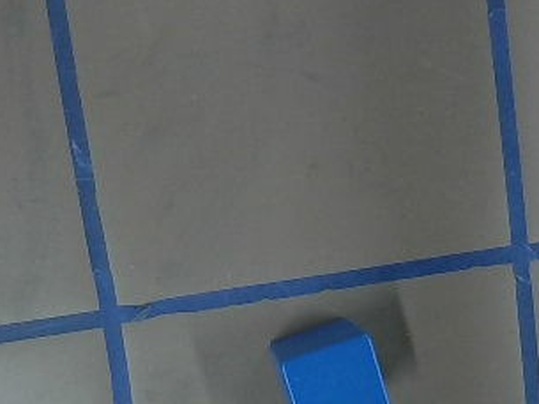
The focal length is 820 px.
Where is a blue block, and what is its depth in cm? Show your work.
Location: (327, 362)
Edges: (288, 395), (379, 365)
Size in pixels = √((379 − 288)² + (395 − 365)²) = 96 px
Real size ≈ 4.9 cm
Depth = focal length × real size / size in pixels = 820 × 4.9 / 96 = 41.9 cm
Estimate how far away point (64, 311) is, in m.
0.451
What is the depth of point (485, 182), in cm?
46.6
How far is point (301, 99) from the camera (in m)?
0.449
